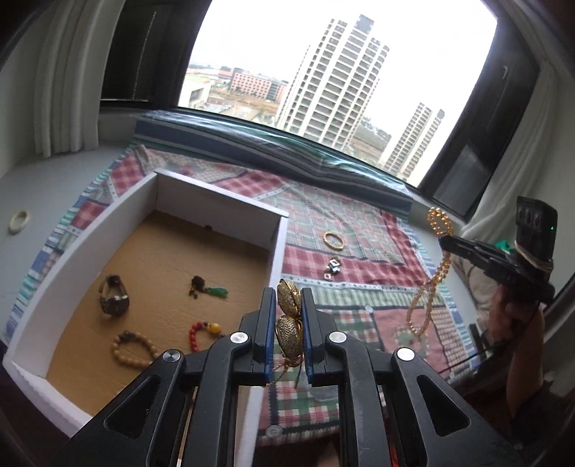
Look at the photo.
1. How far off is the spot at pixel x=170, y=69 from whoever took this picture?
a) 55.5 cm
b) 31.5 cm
a
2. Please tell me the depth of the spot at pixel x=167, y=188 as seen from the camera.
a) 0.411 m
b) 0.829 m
a
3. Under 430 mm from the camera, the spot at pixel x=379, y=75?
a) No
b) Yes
a
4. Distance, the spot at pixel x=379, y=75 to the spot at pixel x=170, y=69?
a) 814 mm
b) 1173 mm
a
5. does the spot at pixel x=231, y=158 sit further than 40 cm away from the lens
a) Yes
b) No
a
